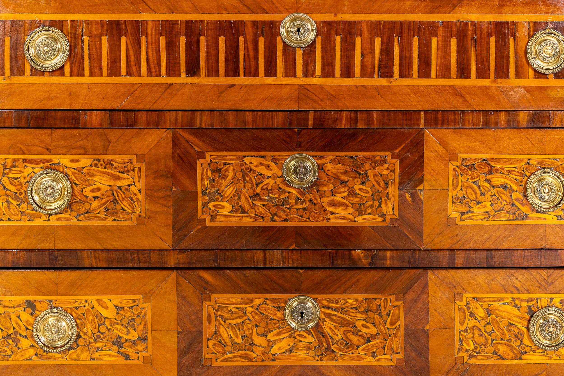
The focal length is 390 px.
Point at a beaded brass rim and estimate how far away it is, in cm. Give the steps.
Location: (49, 191)
Edges: (33, 206), (66, 176)
Apparent size = sqrt((66 - 33)**2 + (206 - 176)**2) = 45 px
Actual size ~ 6.2 cm
Depth = focal length * actual size / apparent size = 390 * 6.2 / 45 = 53.7 cm
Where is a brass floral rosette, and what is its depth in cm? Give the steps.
Location: (54, 330)
Edges: (43, 350), (66, 312)
Apparent size = sqrt((66 - 43)**2 + (350 - 312)**2) = 44 px
Actual size ~ 6.2 cm
Depth = focal length * actual size / apparent size = 390 * 6.2 / 44 = 55.0 cm
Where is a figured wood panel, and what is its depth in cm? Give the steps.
Location: (280, 210)
Edges: (175, 191), (417, 188)
Apparent size = sqrt((417 - 175)**2 + (191 - 188)**2) = 242 px
Actual size ~ 34.2 cm
Depth = focal length * actual size / apparent size = 390 * 34.2 / 242 = 55.1 cm
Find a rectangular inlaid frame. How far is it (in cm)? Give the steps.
Location: (297, 144)
Edges: (175, 188), (420, 188)
Apparent size = 420 - 175 = 245 px
Actual size ~ 34.7 cm
Depth = focal length * actual size / apparent size = 390 * 34.7 / 245 = 55.2 cm
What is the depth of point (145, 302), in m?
0.550
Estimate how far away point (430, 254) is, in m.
0.552
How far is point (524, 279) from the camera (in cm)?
55.3
